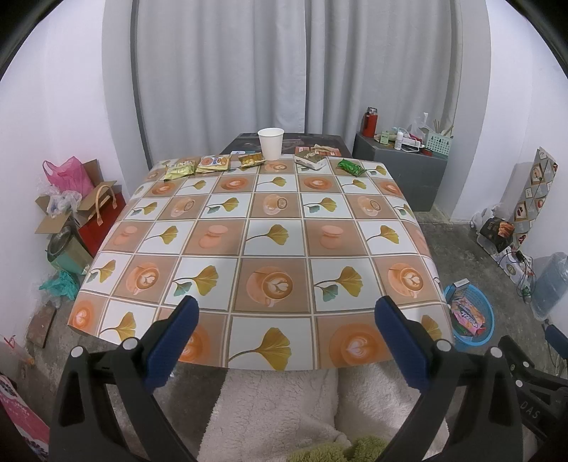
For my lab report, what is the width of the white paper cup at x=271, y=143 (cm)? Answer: approximately 6.1 centimeters
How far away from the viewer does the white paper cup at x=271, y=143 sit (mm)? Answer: approximately 560 millimeters
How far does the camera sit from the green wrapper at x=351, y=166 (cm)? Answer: approximately 54.7 centimeters
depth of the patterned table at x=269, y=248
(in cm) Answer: approximately 33.8 centimeters
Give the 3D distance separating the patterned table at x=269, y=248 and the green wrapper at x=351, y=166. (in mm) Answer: approximately 359 millimeters
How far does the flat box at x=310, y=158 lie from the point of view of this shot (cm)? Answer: approximately 56.1 centimeters
